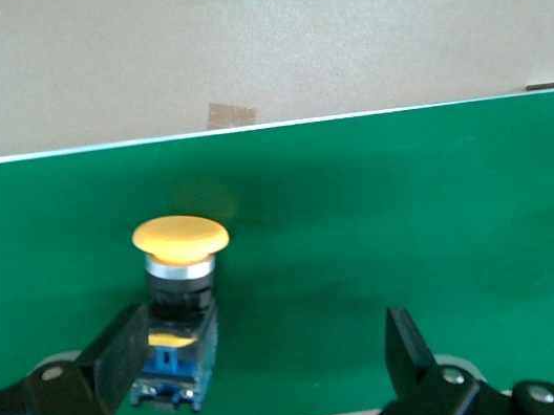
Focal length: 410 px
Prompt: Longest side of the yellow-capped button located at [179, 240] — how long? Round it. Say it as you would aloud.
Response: four centimetres

